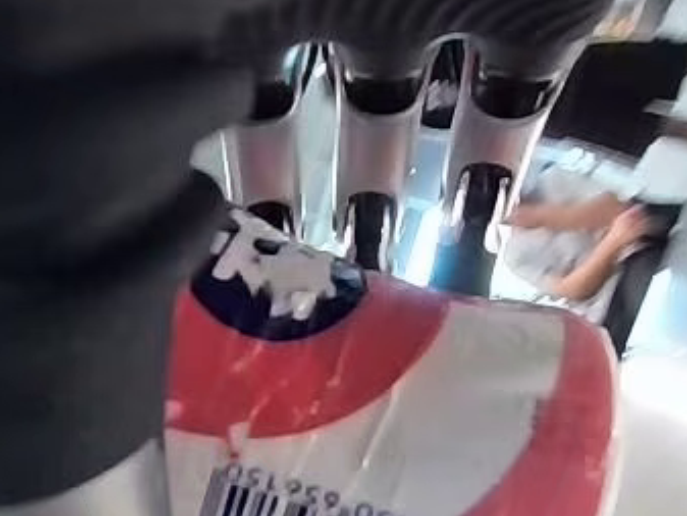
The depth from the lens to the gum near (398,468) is 9.1 centimeters.
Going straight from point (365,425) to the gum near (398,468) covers 0.8 centimeters.
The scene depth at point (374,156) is 16.1 centimeters.
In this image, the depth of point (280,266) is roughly 10.2 centimeters.
